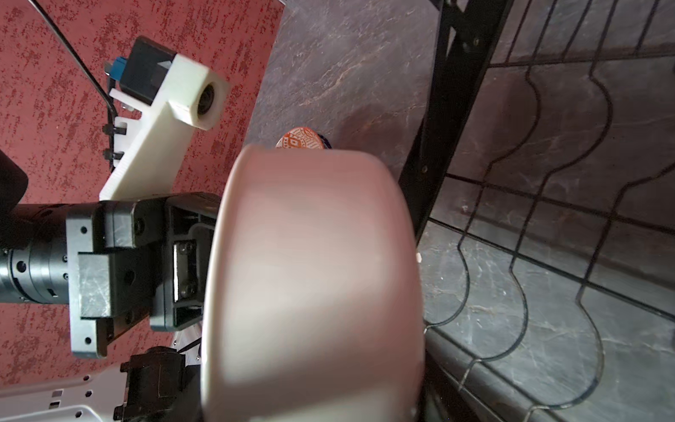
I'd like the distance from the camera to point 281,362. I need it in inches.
about 2.5 inches
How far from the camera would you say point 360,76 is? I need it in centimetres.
about 39.2 centimetres
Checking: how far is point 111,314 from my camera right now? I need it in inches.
about 4.8 inches
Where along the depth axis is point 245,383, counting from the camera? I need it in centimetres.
about 6.4 centimetres
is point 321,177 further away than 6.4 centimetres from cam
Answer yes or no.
yes
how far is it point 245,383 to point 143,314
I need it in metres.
about 0.119 metres
